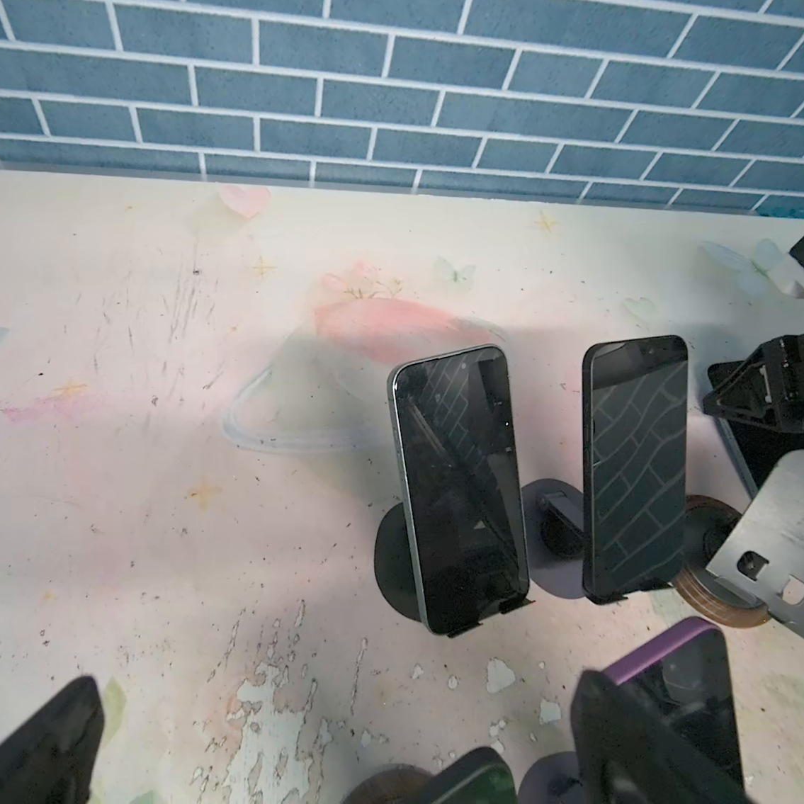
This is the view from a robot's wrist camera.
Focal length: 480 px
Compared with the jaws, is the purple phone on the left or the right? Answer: Right
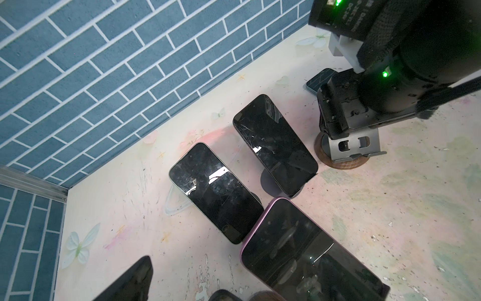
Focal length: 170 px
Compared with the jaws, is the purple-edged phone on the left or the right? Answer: Right
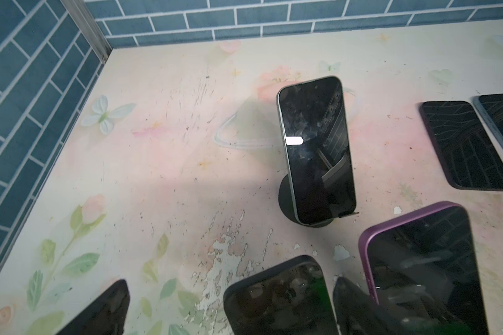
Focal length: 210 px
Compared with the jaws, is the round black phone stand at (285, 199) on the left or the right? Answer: Right
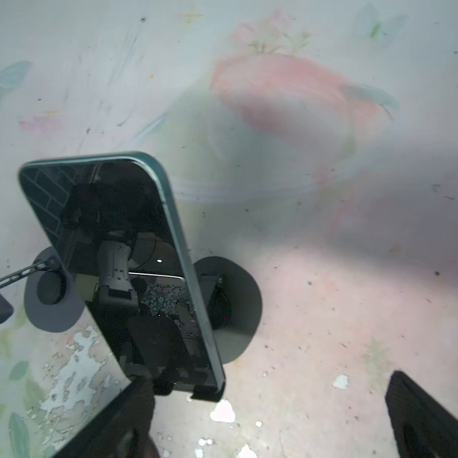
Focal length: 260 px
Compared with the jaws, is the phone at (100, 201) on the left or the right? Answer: Left
